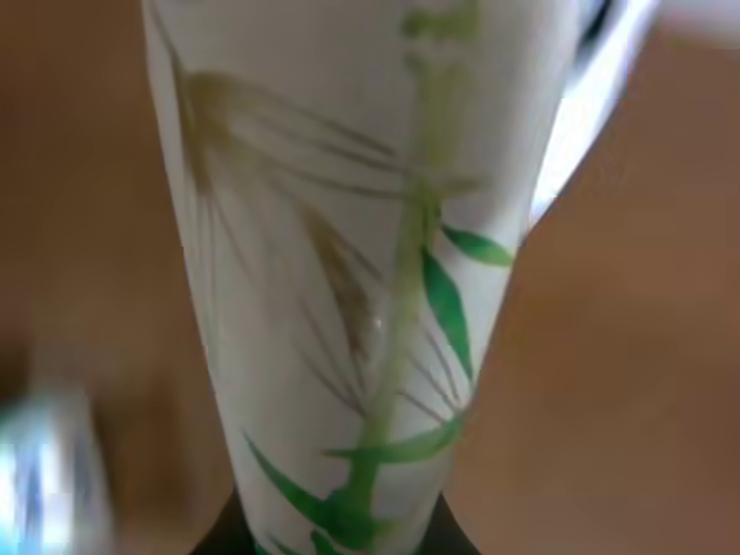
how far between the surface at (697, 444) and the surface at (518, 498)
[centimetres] 6.7 centimetres
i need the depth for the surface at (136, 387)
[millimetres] 185 millimetres
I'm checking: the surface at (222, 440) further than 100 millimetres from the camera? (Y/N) Y
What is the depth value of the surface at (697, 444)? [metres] 0.189 metres
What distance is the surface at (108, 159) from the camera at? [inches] 8.1 inches
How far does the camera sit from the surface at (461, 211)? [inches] 7.8 inches
